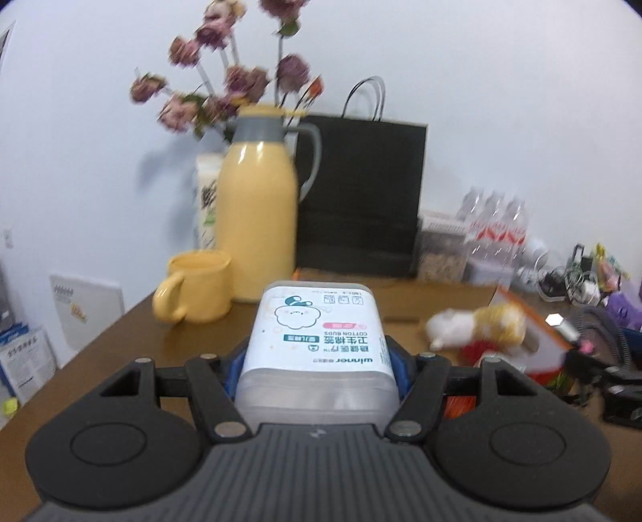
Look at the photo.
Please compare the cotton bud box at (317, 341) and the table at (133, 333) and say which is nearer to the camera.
Closer: the cotton bud box

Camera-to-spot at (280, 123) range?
Roughly 43.7 centimeters.

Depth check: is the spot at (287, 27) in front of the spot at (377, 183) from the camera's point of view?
yep

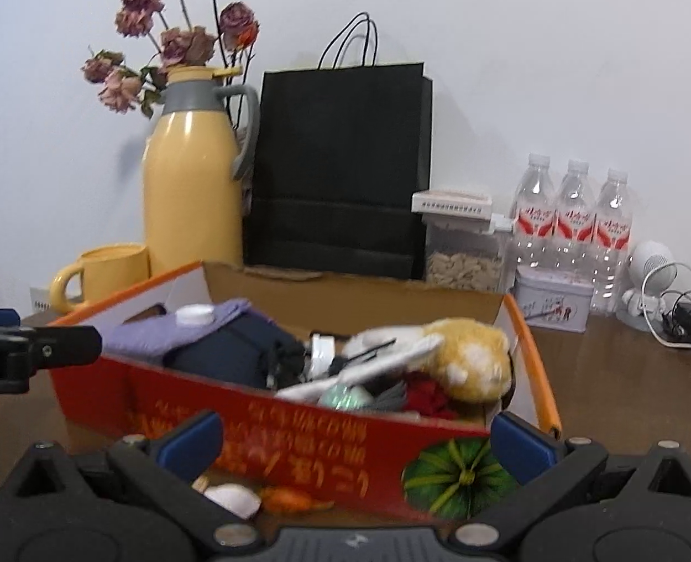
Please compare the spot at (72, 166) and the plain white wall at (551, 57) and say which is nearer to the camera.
Closer: the plain white wall at (551, 57)

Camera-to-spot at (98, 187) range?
Roughly 87.3 centimeters.

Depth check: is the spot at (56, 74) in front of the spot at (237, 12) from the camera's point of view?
nope

